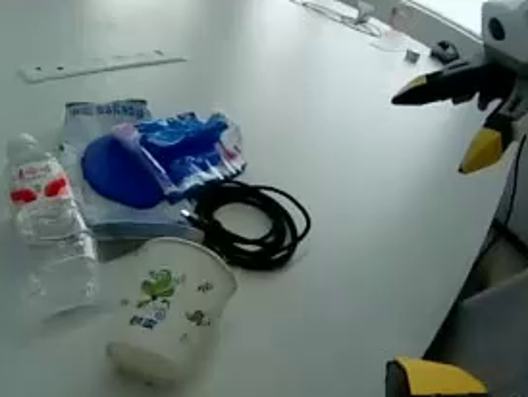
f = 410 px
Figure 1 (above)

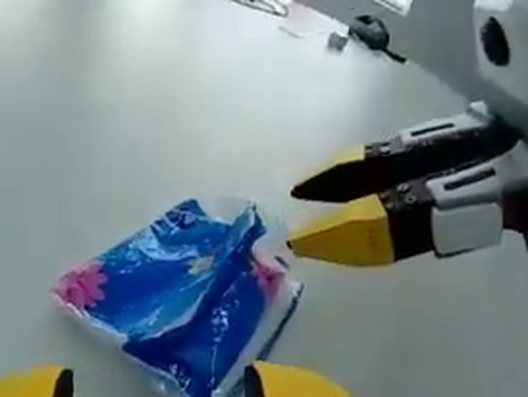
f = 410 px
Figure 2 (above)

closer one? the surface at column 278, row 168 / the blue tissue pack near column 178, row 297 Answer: The blue tissue pack near column 178, row 297
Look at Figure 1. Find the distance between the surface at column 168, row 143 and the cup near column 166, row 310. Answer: 20.5cm
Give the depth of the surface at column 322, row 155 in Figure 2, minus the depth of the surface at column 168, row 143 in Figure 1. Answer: 7.1cm
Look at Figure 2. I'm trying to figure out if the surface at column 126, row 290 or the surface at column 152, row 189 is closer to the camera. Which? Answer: The surface at column 126, row 290
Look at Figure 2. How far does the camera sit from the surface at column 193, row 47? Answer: 59.1cm
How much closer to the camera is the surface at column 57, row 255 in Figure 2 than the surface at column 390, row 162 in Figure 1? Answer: 40.6cm
